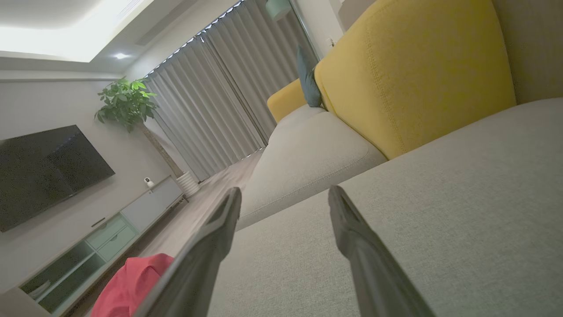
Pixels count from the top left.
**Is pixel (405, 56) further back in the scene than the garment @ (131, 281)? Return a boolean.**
True

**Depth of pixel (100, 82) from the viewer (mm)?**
3222 mm

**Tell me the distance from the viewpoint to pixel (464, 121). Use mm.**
499 mm

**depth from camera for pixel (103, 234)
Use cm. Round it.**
201 cm

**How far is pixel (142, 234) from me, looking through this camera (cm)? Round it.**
236 cm

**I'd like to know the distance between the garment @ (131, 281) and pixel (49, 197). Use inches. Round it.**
98 in

